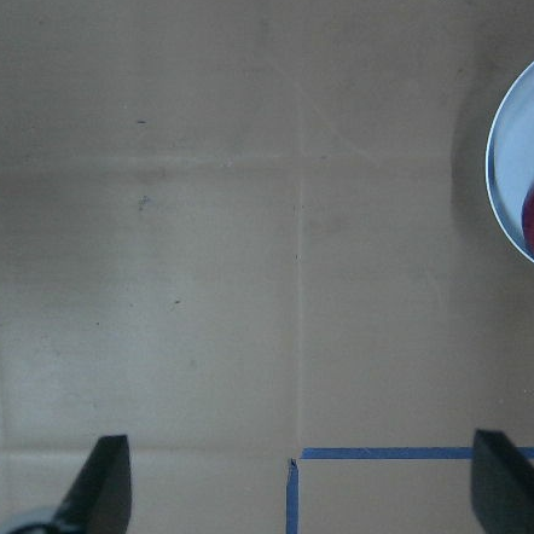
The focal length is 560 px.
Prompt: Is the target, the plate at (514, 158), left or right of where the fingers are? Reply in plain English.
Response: For alignment with the plate at (514, 158), the direction of travel is right.

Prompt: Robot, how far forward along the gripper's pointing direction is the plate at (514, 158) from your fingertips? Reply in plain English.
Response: To be level with the plate at (514, 158), the gripper must still advance 27.0 centimeters.

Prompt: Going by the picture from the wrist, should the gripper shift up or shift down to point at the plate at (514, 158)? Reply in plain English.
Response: In the gripper's camera frame, the direction toward the plate at (514, 158) is up.

